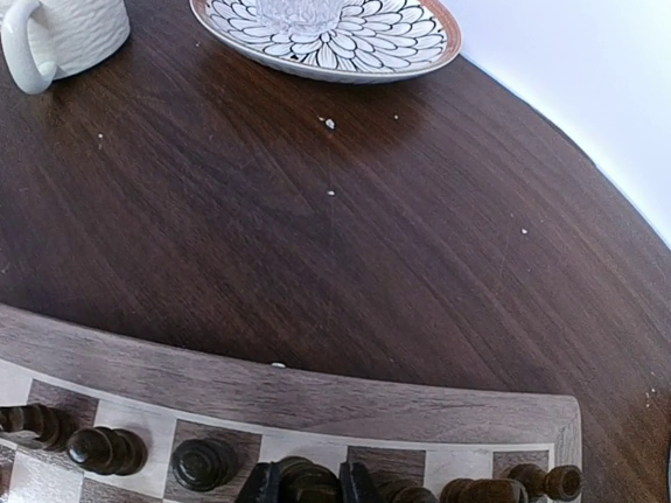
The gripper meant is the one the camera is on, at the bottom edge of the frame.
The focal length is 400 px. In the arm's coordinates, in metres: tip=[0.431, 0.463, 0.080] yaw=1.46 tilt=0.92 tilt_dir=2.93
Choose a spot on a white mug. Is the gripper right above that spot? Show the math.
White mug: at (57, 34)
Going straight down, the gripper lands at: (309, 482)
Gap right in the image ≈ -0.162 m
Gap up in the image ≈ 0.236 m
Image right, in the arm's axes = (cos(yaw), sin(yaw)) = (cos(1.46), sin(1.46)) = (0.111, 0.994)
Image up, in the arm's axes = (-sin(yaw), cos(yaw)) = (-0.994, 0.111)
Move = gap right · image right + gap up · image up = -0.162 · (0.111, 0.994) + 0.236 · (-0.994, 0.111) = (-0.253, -0.135) m
Target = tip + move = (0.431, 0.463) + (-0.253, -0.135) = (0.178, 0.328) m
Distance to move = √((-0.253)² + (-0.135)²) = 0.287 m
Lined up (within 0.02 m)? 0.287 ≥ 0.02, so no
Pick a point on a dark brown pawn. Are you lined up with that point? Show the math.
Dark brown pawn: at (104, 451)
Going straight down, the gripper lands at: (309, 482)
Gap right in the image ≈ -0.056 m
Gap up in the image ≈ 0.005 m
Image right, in the arm's axes = (cos(yaw), sin(yaw)) = (cos(1.46), sin(1.46)) = (0.111, 0.994)
Image up, in the arm's axes = (-sin(yaw), cos(yaw)) = (-0.994, 0.111)
Move = gap right · image right + gap up · image up = -0.056 · (0.111, 0.994) + 0.005 · (-0.994, 0.111) = (-0.011, -0.055) m
Target = tip + move = (0.431, 0.463) + (-0.011, -0.055) = (0.420, 0.408) m
Distance to move = √((-0.011)² + (-0.055)²) = 0.056 m
Lined up (within 0.02 m)? 0.056 ≥ 0.02, so no
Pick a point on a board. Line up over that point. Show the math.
Board: at (11, 357)
Going straight down, the gripper lands at: (309, 482)
Gap right in the image ≈ -0.117 m
Gap up in the image ≈ 0.034 m
Image right, in the arm's axes = (cos(yaw), sin(yaw)) = (cos(1.46), sin(1.46)) = (0.111, 0.994)
Image up, in the arm's axes = (-sin(yaw), cos(yaw)) = (-0.994, 0.111)
Move = gap right · image right + gap up · image up = -0.117 · (0.111, 0.994) + 0.034 · (-0.994, 0.111) = (-0.047, -0.113) m
Target = tip + move = (0.431, 0.463) + (-0.047, -0.113) = (0.384, 0.350) m
Distance to move = √((-0.047)² + (-0.113)²) = 0.122 m
Lined up before moving (within 0.02 m)? 0.122 ≥ 0.02, so no
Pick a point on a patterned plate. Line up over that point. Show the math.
Patterned plate: at (389, 36)
Going straight down, the gripper lands at: (309, 482)
Gap right in the image ≈ 0.076 m
Gap up in the image ≈ 0.303 m
Image right, in the arm's axes = (cos(yaw), sin(yaw)) = (cos(1.46), sin(1.46)) = (0.111, 0.994)
Image up, in the arm's axes = (-sin(yaw), cos(yaw)) = (-0.994, 0.111)
Move = gap right · image right + gap up · image up = 0.076 · (0.111, 0.994) + 0.303 · (-0.994, 0.111) = (-0.293, 0.109) m
Target = tip + move = (0.431, 0.463) + (-0.293, 0.109) = (0.138, 0.572) m
Distance to move = √((-0.293)² + 0.109²) = 0.313 m
Lined up before moving (within 0.02 m)? 0.313 ≥ 0.02, so no
